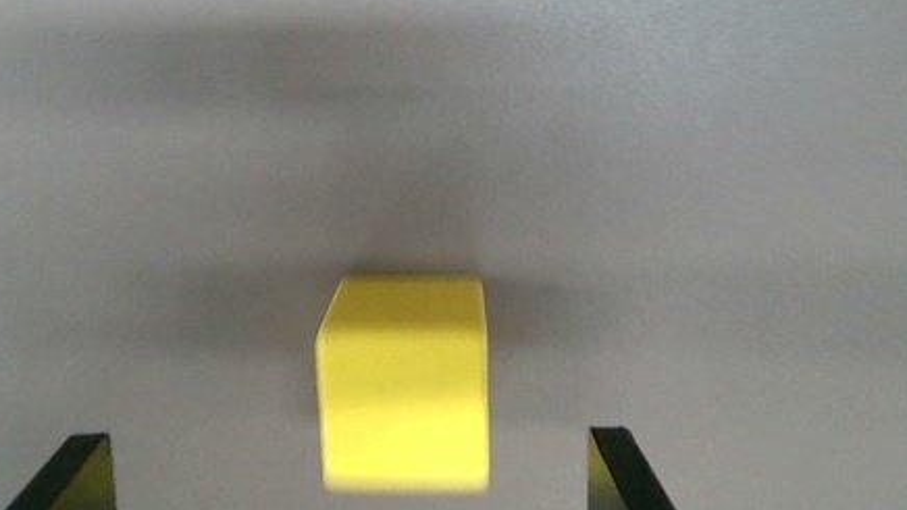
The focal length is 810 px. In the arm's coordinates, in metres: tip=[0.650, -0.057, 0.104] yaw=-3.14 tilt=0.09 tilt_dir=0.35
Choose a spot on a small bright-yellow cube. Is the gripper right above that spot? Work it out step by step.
Small bright-yellow cube: at (404, 381)
Spot straight below the gripper: (387, 314)
Gap right in the image ≈ 0.006 m
Gap up in the image ≈ -0.018 m
Image right, in the arm's axes = (cos(yaw), sin(yaw)) = (cos(-3.14), sin(-3.14)) = (-1.000, -0.002)
Image up, in the arm's axes = (-sin(yaw), cos(yaw)) = (0.002, -1.000)
Move = gap right · image right + gap up · image up = 0.006 · (-1.000, -0.002) + (-0.018) · (0.002, -1.000) = (-0.006, 0.018) m
Goal = tip + move = (0.650, -0.057) + (-0.006, 0.018) = (0.644, -0.039) m
Length of the move = √((-0.006)² + 0.018²) = 0.019 m
Lined up (within 0.02 m)? 0.019 < 0.02, so yes
